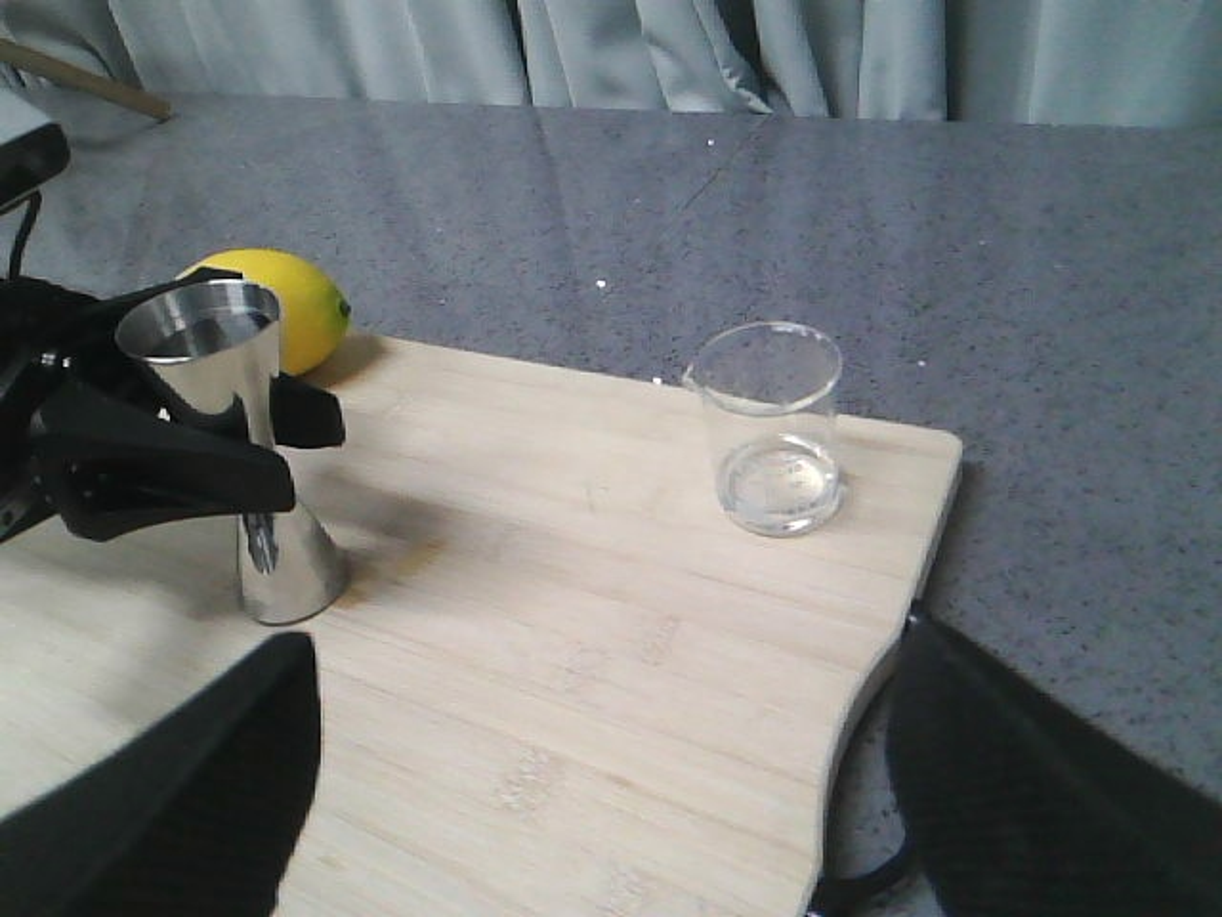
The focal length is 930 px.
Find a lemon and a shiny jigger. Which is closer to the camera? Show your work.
Lemon: pixel (316, 310), depth ≈ 43.1 cm
Shiny jigger: pixel (205, 339), depth ≈ 29.9 cm
Comparison: 29.9 < 43.1
Answer: shiny jigger
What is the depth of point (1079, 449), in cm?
36.4
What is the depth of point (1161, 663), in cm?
28.9
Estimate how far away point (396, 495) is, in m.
0.383
